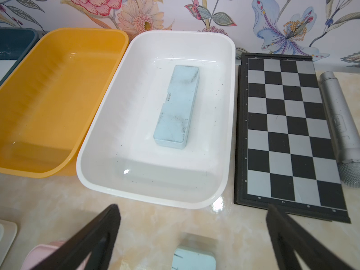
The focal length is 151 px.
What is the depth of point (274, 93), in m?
0.32
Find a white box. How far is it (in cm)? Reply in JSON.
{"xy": [113, 130], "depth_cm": 32.0}
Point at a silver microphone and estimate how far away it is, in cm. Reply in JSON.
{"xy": [342, 121], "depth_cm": 28.5}
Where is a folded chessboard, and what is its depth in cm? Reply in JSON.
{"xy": [286, 128], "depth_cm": 28.4}
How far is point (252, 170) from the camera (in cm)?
25.8
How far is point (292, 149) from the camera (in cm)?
26.7
